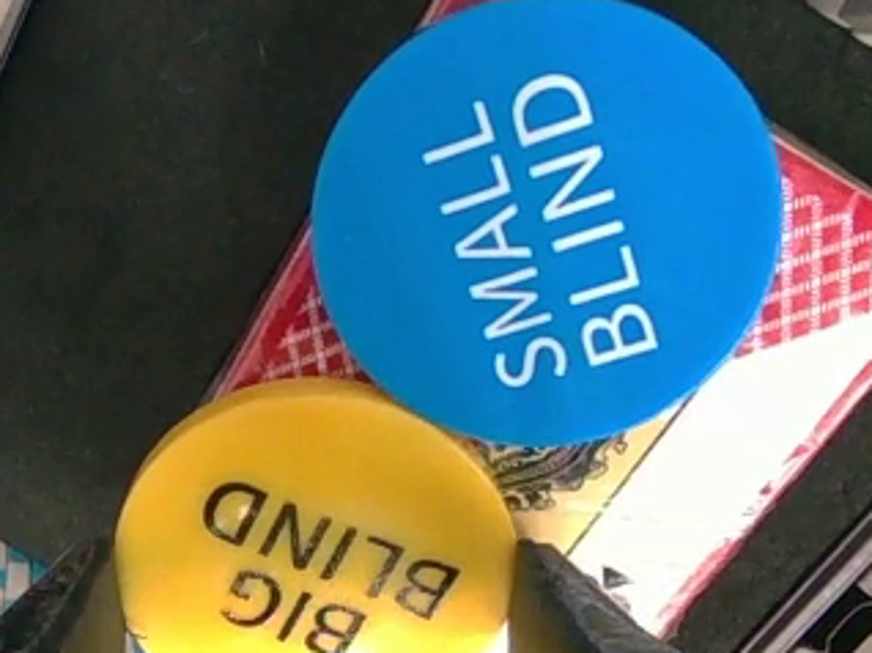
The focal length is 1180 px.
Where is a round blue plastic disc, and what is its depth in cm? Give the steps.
Location: (547, 212)
Edges: (313, 219), (780, 219)
Apparent size = 780 - 313 = 467 px
True size: about 4.9 cm
Distance from the camera = focal length * true size / apparent size = 1180 * 4.9 / 467 = 12.4 cm
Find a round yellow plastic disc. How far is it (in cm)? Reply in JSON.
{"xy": [313, 528], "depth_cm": 14.3}
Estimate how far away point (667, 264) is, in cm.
12.6
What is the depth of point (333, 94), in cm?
13.7
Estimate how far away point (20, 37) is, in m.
0.139
